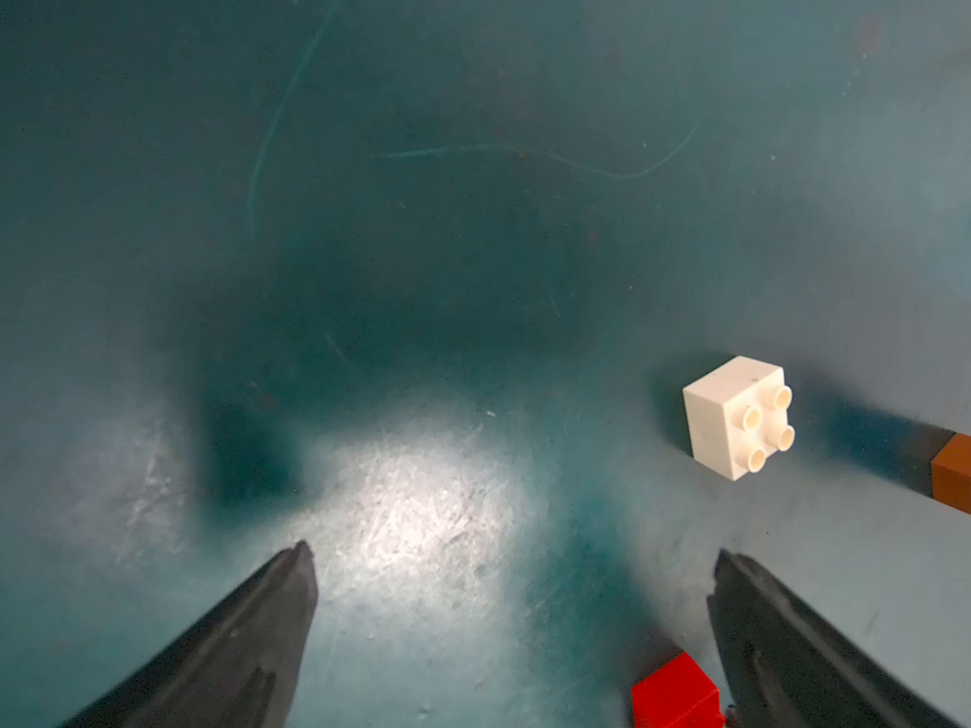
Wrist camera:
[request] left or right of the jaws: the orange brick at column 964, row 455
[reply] right
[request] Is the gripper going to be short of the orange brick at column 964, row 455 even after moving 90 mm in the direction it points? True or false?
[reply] true
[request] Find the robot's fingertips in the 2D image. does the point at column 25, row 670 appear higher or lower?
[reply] lower
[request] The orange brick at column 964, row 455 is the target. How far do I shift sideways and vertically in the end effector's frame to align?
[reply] right: 272 mm, down: 84 mm
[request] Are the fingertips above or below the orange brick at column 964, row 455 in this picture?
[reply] below
